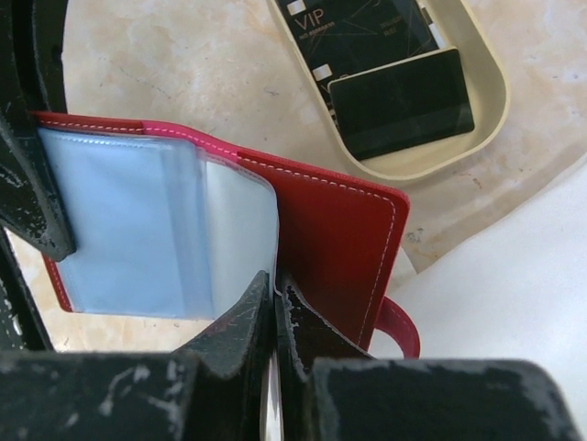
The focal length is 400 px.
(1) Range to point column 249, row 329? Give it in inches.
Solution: 3.5 inches
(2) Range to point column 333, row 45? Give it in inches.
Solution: 10.5 inches
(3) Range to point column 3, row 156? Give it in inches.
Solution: 5.7 inches
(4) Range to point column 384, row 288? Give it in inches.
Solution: 5.6 inches
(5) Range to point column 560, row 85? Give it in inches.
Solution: 10.3 inches
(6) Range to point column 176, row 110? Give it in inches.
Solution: 11.4 inches
